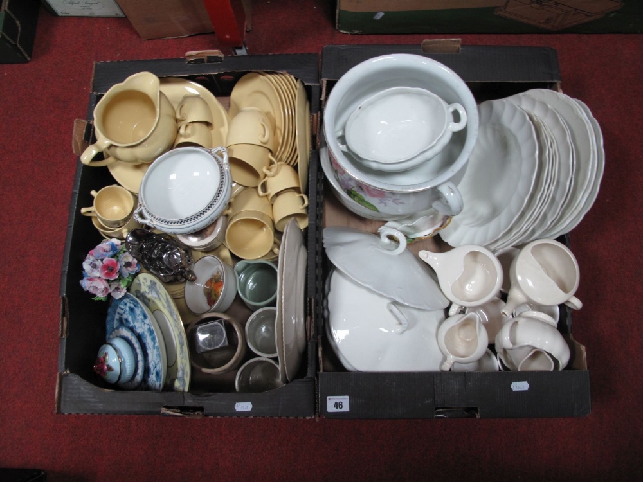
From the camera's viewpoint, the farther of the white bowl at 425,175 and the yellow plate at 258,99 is the yellow plate.
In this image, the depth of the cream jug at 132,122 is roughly 0.871 m.
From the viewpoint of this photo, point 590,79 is 1.167 m away.
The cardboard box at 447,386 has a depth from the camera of 0.744 m.
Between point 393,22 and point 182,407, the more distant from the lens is point 393,22.
